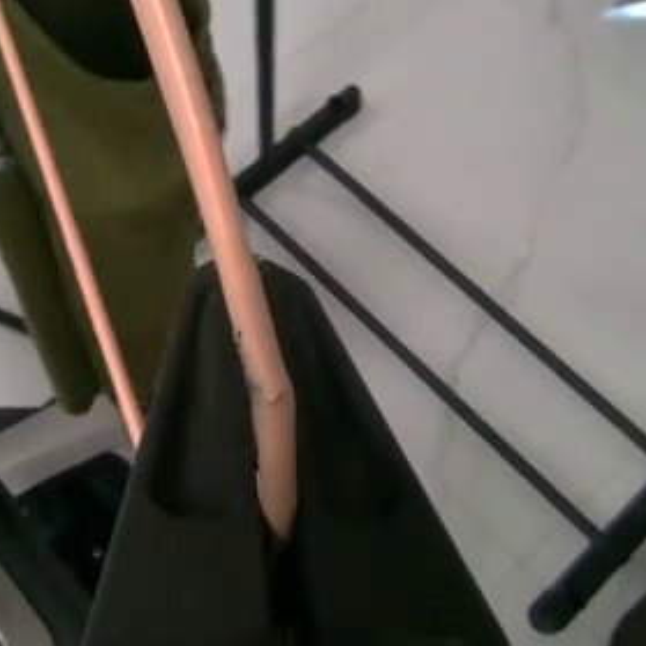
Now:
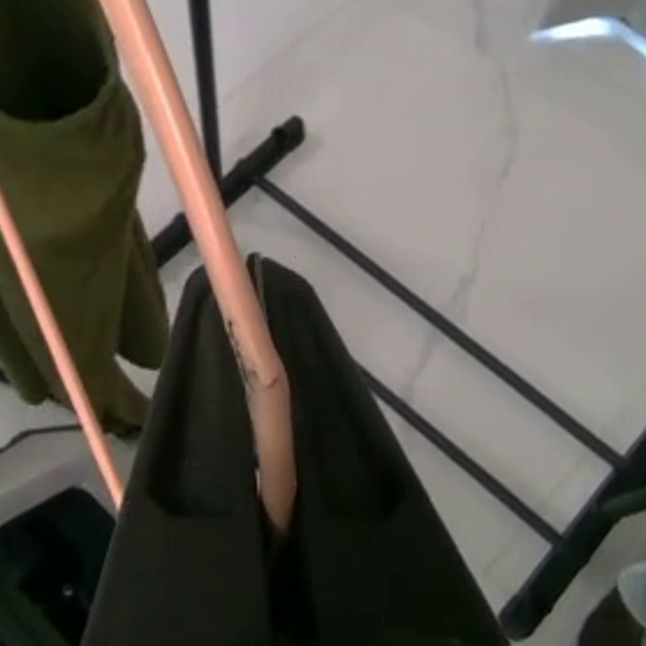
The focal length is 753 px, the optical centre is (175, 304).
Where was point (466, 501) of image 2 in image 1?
[503, 491]
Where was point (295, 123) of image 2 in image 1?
[352, 93]
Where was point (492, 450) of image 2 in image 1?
[534, 441]
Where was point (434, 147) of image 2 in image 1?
[495, 124]
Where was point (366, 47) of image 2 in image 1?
[432, 16]
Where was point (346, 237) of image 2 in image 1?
[397, 213]
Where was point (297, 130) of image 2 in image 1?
[354, 100]
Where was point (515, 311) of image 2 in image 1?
[569, 300]
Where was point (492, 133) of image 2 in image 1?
[558, 113]
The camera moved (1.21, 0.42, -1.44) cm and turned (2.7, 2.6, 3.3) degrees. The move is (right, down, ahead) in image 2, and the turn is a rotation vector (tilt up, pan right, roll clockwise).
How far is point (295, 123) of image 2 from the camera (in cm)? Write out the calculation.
In image 1: (352, 93)
Lens distortion: small
With the camera's turn undone = (352, 93) rotated by (-2.7, -2.6, -3.3) degrees = (303, 124)
Disparity in x = 303 − 295 = 8 px, too small to triangulate
Depth by eye ≈ 127.9 cm
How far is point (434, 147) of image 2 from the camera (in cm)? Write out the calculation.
In image 1: (495, 124)
Lens distortion: small
With the camera's turn undone = (495, 124) rotated by (-2.7, -2.6, -3.3) degrees = (443, 147)
Disparity in x = 443 − 434 = 9 px, too small to triangulate
Depth by eye ≈ 128.1 cm
